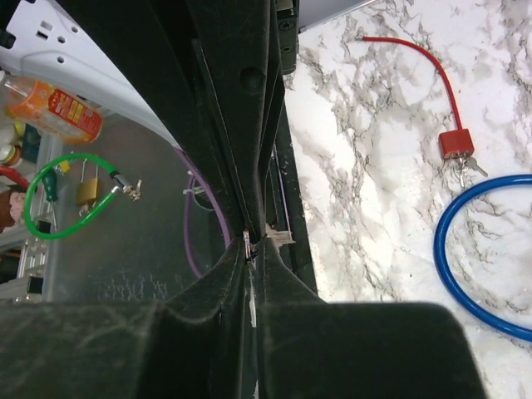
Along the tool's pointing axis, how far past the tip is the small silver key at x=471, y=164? The small silver key at x=471, y=164 is 0.206 m ahead.
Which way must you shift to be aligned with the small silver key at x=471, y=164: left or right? Right, that's it.
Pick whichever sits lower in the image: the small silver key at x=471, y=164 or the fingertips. In the image, the fingertips appear lower than the small silver key at x=471, y=164.
